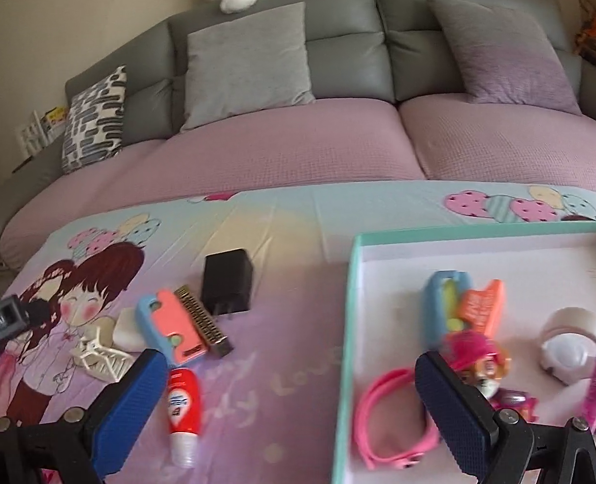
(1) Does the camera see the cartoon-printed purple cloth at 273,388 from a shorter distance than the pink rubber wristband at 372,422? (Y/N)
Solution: N.
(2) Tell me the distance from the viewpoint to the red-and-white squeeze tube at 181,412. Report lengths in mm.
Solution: 168 millimetres.
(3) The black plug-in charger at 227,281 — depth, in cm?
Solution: 24.7 centimetres.
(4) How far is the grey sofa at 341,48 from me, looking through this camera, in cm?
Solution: 78.6 centimetres.
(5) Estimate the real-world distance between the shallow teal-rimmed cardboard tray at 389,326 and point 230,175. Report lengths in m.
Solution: 0.383 metres.
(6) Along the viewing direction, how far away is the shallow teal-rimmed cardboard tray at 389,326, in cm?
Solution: 20.4 centimetres.
